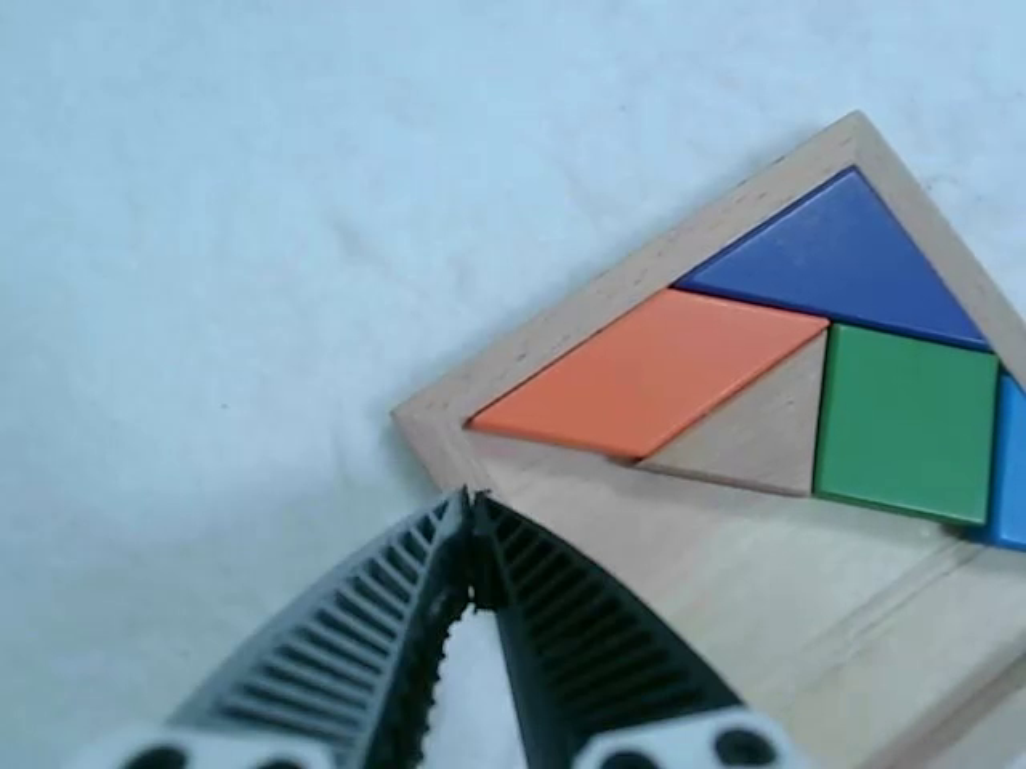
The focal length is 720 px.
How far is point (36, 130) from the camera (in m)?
0.153
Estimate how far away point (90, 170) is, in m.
0.152
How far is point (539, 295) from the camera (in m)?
0.154
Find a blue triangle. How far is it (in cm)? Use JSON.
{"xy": [836, 257], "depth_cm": 14.9}
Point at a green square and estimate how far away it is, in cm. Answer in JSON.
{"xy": [906, 420], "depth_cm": 14.3}
